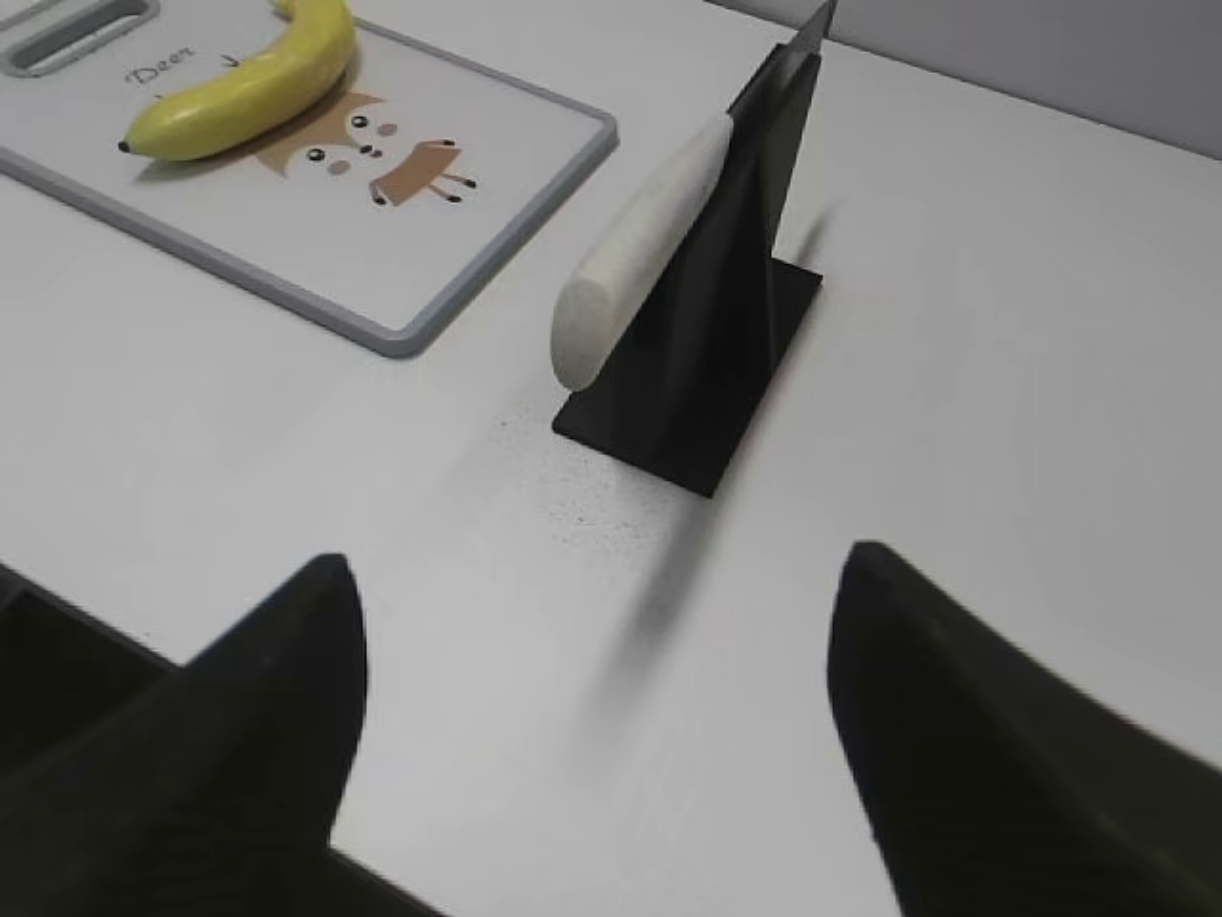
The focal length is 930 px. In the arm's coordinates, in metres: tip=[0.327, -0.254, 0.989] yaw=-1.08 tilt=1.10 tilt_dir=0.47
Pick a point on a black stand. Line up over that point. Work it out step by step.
Black stand: at (673, 402)
Where the gripper would land: below the picture
Gap right in the picture ≈ 0.040 m
Gap up in the picture ≈ 0.196 m
Picture right, in the arm's axes = (cos(yaw), sin(yaw)) = (cos(-1.08), sin(-1.08)) = (0.471, -0.882)
Picture up, in the arm's axes = (-sin(yaw), cos(yaw)) = (0.882, 0.471)
Move = gap right × picture right + gap up × picture up = 0.040 × (0.471, -0.882) + 0.196 × (0.882, 0.471) = (0.192, 0.057) m
New position = tip + move = (0.327, -0.254) + (0.192, 0.057) = (0.519, -0.197) m
Length of the move = √(0.192² + 0.057²) = 0.200 m
Lined up before the move (within 0.02 m)? 0.200 ≥ 0.02, so no
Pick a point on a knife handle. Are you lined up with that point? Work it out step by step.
Knife handle: at (621, 268)
Where the gripper would land: below the picture
Gap right in the picture ≈ 0.010 m
Gap up in the picture ≈ 0.146 m
Picture right, in the arm's axes = (cos(yaw), sin(yaw)) = (cos(-1.08), sin(-1.08)) = (0.471, -0.882)
Picture up, in the arm's axes = (-sin(yaw), cos(yaw)) = (0.882, 0.471)
Move = gap right × picture right + gap up × picture up = 0.010 × (0.471, -0.882) + 0.146 × (0.882, 0.471) = (0.133, 0.060) m
New position = tip + move = (0.327, -0.254) + (0.133, 0.060) = (0.460, -0.194) m
Length of the move = √(0.133² + 0.060²) = 0.146 m
Lined up (within 0.02 m)? 0.146 ≥ 0.02, so no
